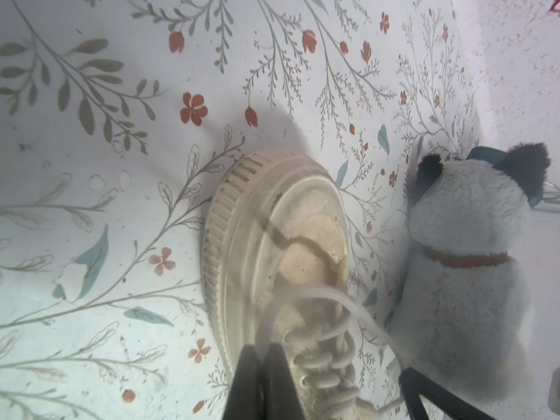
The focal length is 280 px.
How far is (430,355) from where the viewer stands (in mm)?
290

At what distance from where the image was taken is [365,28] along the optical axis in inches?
8.86

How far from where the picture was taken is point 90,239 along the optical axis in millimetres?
121

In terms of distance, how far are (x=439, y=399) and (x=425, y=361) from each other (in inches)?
2.46

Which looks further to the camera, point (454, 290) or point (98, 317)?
point (454, 290)

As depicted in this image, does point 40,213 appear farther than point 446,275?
No

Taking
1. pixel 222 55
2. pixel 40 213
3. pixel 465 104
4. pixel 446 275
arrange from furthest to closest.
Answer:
pixel 465 104, pixel 446 275, pixel 222 55, pixel 40 213

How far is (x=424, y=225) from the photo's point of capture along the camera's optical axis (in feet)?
1.02

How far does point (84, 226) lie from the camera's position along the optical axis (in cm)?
11.8

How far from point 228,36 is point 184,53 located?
1.12 inches

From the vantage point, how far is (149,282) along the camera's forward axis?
141 mm

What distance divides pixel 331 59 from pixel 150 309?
0.20 metres

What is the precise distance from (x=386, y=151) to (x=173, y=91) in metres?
0.21

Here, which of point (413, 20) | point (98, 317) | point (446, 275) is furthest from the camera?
point (446, 275)

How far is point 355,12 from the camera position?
21.5 centimetres

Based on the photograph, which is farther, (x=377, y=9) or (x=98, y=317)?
(x=377, y=9)

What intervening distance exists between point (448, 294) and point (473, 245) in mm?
52

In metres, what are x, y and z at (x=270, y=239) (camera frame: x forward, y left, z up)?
(0.138, 0.005, -0.013)

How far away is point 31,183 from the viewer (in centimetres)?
10.5

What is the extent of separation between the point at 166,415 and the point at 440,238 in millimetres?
285

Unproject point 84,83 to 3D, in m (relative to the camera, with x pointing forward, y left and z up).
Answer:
(0.111, 0.082, 0.050)

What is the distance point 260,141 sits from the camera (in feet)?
0.57

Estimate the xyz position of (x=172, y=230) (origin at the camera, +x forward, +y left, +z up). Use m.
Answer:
(0.145, 0.057, -0.010)
